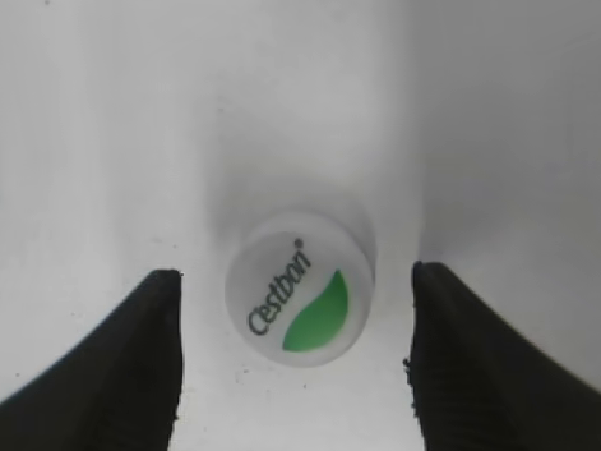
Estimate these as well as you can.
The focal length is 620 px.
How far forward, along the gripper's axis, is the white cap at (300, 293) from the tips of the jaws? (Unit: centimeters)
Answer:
Roughly 0.8 centimeters ahead of the tips.
